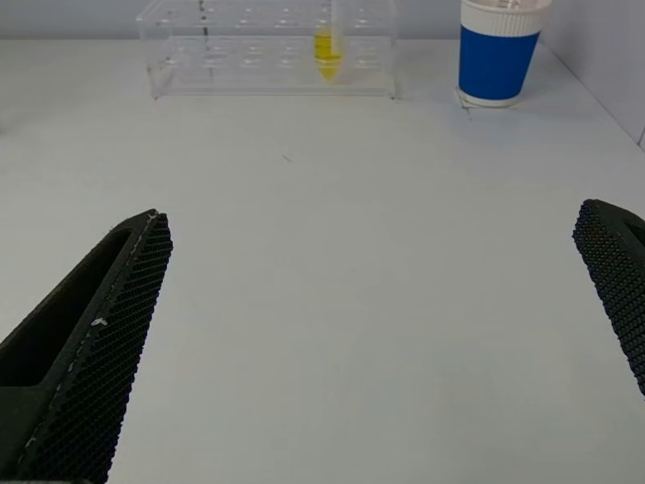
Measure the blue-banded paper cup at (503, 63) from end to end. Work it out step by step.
Real size ≈ 8.9 cm
Edges: (503, 105), (505, 8)
Size in pixels = √((505 − 503)² + (105 − 8)²) = 97 px
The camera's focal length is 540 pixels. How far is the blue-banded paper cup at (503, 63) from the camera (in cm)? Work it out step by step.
Depth = focal length × real size ÷ size in pixels = 540 × 8.9 ÷ 97 = 49.5 cm
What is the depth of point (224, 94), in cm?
52.6
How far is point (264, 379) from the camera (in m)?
0.26
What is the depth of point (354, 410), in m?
0.25
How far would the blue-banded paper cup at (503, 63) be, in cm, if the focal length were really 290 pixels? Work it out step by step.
Depth = focal length × real size ÷ size in pixels = 290 × 8.9 ÷ 97 = 26.6 cm
